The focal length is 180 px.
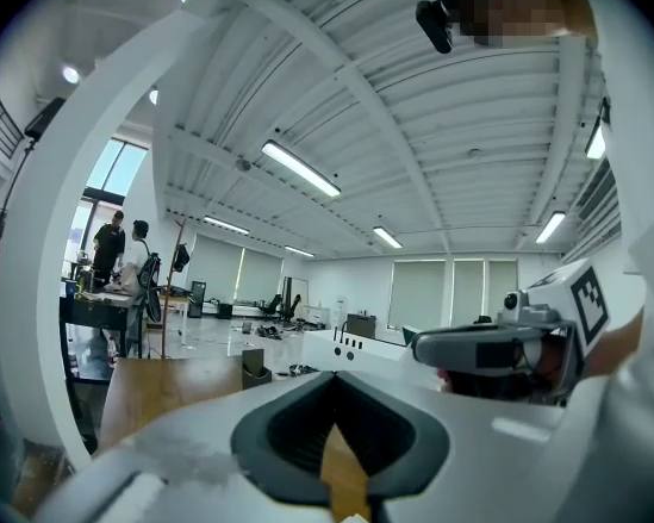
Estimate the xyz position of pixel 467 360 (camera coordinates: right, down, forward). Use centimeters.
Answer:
(10.6, 7.1, 10.2)

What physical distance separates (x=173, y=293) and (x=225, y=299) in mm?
2334

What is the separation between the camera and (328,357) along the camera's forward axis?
2135mm

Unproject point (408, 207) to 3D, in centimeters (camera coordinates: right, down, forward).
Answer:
(144.6, -98.3, 304.9)

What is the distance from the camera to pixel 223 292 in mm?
4675

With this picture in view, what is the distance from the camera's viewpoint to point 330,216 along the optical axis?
11.647 feet

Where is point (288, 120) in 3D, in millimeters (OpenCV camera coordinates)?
(-408, -1538, 1701)

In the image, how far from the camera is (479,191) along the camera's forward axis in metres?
2.149

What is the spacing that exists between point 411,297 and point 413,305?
0.737ft

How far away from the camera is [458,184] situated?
7.115 ft

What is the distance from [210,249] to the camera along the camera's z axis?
4523mm

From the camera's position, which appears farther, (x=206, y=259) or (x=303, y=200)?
(x=206, y=259)

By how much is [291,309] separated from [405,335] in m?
3.216

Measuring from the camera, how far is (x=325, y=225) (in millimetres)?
4245

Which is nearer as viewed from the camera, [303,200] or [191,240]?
[303,200]

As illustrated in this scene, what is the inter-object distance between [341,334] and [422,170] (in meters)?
2.429

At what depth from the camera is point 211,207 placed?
11.944 ft

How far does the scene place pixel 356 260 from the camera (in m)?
5.207

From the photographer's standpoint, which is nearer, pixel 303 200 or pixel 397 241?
pixel 303 200

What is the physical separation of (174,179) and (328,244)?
4.129m

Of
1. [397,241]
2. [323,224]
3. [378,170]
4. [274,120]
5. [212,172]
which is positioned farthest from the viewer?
[323,224]

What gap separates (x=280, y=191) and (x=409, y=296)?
3.861 m

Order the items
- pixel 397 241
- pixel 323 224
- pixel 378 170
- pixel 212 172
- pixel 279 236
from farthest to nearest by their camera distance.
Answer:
pixel 279 236, pixel 323 224, pixel 397 241, pixel 212 172, pixel 378 170
